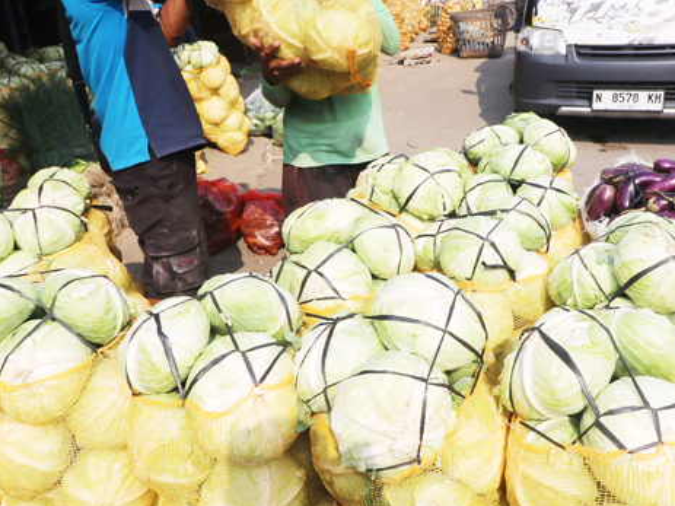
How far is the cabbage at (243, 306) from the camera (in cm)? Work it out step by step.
Endpoints: (196, 298), (301, 310)
True size ≈ 32.7 cm
Size in the image = sqrt((301 - 196)^2 + (310 - 298)^2) = 106 px
Focal length ≈ 560 px
Distance from the camera = focal length * true size / size in the image = 560 * 32.7 / 106 = 172.8 cm
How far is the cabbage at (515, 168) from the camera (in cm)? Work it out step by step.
Endpoints: (490, 152), (550, 174)
True size ≈ 32.4 cm
Size in the image = sqrt((550 - 490)^2 + (174 - 152)^2) = 64 px
Distance from the camera = focal length * true size / size in the image = 560 * 32.4 / 64 = 283.5 cm
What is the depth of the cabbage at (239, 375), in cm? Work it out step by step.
Endpoints: (187, 401), (290, 345)
True size ≈ 32.6 cm
Size in the image = sqrt((290 - 187)^2 + (401 - 345)^2) = 117 px
Distance from the camera = focal length * true size / size in the image = 560 * 32.6 / 117 = 156.0 cm
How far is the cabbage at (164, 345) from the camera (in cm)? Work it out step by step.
Endpoints: (165, 299), (165, 392)
True size ≈ 27.1 cm
Size in the image = 392 - 299 = 93 px
Distance from the camera = focal length * true size / size in the image = 560 * 27.1 / 93 = 163.2 cm
